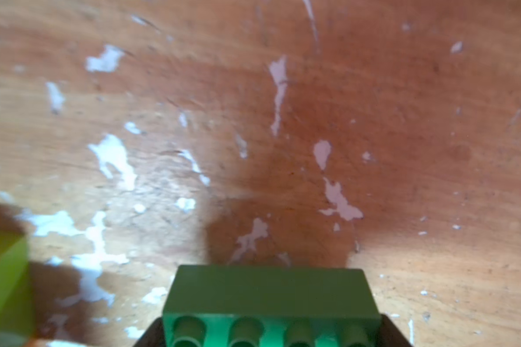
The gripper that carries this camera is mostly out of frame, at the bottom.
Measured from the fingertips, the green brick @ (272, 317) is 1.9 centimeters away.
